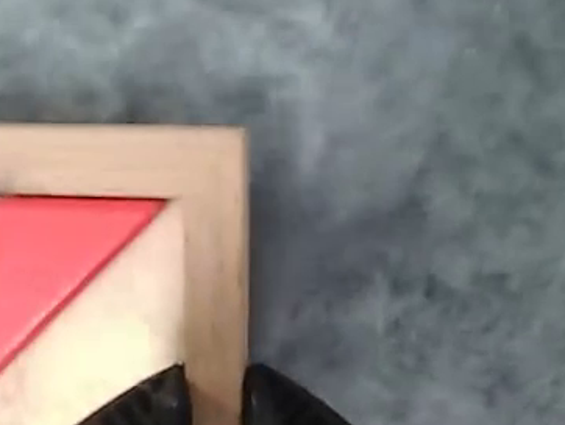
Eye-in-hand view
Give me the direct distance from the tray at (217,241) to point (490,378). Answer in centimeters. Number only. 5.9
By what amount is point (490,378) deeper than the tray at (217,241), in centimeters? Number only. 2.1
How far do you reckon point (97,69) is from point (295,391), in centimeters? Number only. 6.3
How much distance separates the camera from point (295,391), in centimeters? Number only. 11.4
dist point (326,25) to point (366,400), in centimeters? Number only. 6.8
